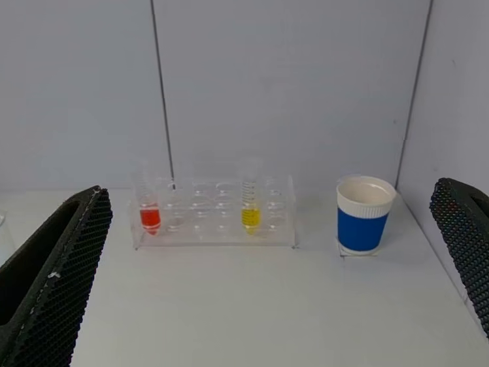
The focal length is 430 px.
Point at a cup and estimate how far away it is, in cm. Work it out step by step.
Location: (364, 192)
Edges: (366, 176), (366, 254)
Span in pixels = 254 - 176 = 78 px
Actual span: about 10.8 cm
Distance = focal length * actual span / span in pixels = 430 * 10.8 / 78 = 59.5 cm
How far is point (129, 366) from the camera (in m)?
0.452
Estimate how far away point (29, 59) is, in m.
0.652
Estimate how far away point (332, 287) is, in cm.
54.6
